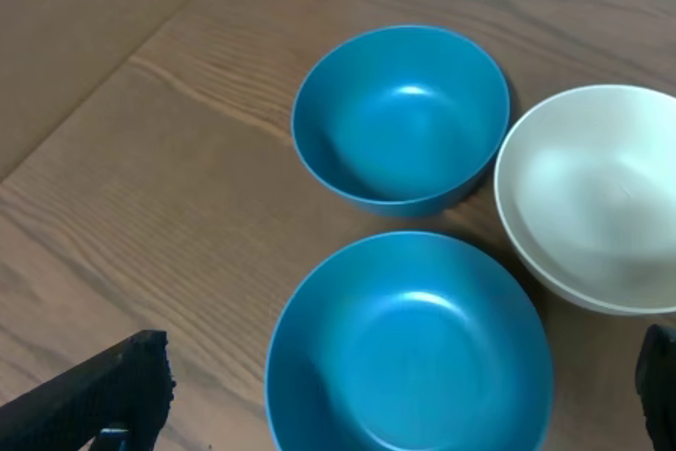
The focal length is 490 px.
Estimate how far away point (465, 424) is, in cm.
31.8
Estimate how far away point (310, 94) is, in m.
0.41
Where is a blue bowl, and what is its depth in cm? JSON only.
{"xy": [409, 362], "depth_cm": 34.1}
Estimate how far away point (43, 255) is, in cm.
42.7
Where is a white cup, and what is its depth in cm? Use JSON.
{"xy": [629, 197], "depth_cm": 38.5}
